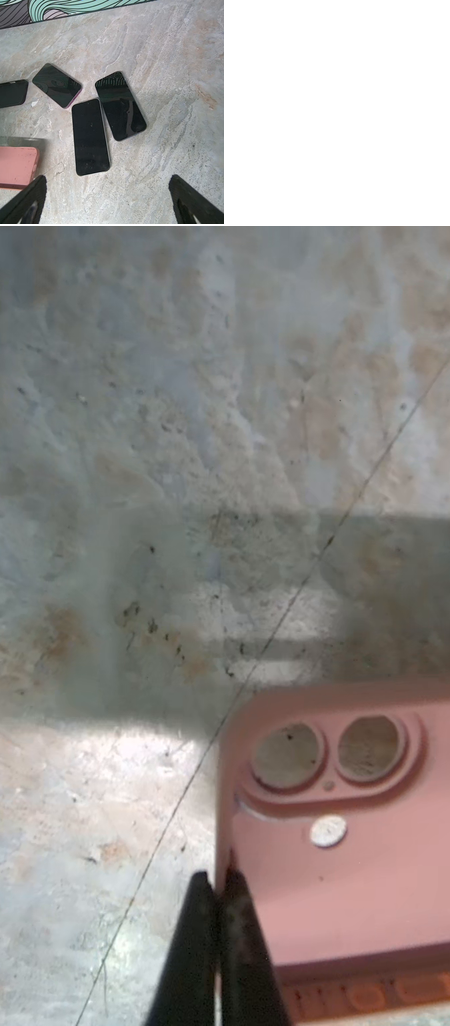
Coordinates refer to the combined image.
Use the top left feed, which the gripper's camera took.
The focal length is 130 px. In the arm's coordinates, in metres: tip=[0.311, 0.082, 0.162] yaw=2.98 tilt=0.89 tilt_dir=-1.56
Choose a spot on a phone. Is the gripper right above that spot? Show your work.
Phone: pixel (90, 137)
Spot straight below the gripper: (122, 173)
Gap right in the image ≈ -0.064 m
Gap up in the image ≈ 0.065 m
Image right, in the arm's axes = (cos(yaw), sin(yaw)) = (cos(2.98), sin(2.98)) = (-0.987, 0.161)
Image up, in the arm's axes = (-sin(yaw), cos(yaw)) = (-0.161, -0.987)
Move = gap right · image right + gap up · image up = -0.064 · (-0.987, 0.161) + 0.065 · (-0.161, -0.987) = (0.053, -0.074) m
Goal = tip + move = (0.311, 0.082) + (0.053, -0.074) = (0.364, 0.008) m
Distance to move = √(0.053² + (-0.074)²) = 0.091 m
Lined up (within 0.02 m)? 0.091 ≥ 0.02, so no
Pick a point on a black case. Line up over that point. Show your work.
Black case: pixel (4, 95)
Spot straight below the gripper: (122, 173)
Gap right in the image ≈ -0.337 m
Gap up in the image ≈ 0.193 m
Image right, in the arm's axes = (cos(yaw), sin(yaw)) = (cos(2.98), sin(2.98)) = (-0.987, 0.161)
Image up, in the arm's axes = (-sin(yaw), cos(yaw)) = (-0.161, -0.987)
Move = gap right · image right + gap up · image up = -0.337 · (-0.987, 0.161) + 0.193 · (-0.161, -0.987) = (0.302, -0.245) m
Goal = tip + move = (0.311, 0.082) + (0.302, -0.245) = (0.613, -0.163) m
Distance to move = √(0.302² + (-0.245)²) = 0.389 m
Already lined up (within 0.02 m)? 0.389 ≥ 0.02, so no
